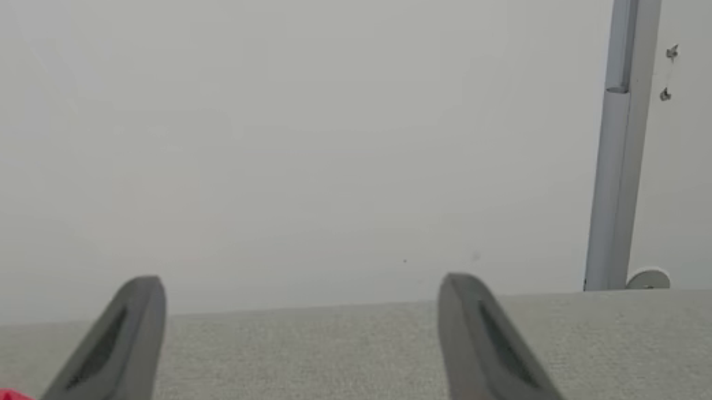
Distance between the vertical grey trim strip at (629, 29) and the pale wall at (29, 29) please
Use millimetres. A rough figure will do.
509

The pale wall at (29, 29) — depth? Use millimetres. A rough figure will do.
514

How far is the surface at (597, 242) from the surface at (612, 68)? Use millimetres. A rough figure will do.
162

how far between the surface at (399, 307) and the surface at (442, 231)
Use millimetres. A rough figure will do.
167

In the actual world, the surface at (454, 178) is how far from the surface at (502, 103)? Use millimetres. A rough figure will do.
75

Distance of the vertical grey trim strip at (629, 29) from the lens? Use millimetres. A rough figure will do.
616

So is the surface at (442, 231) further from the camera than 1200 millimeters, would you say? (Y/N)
N

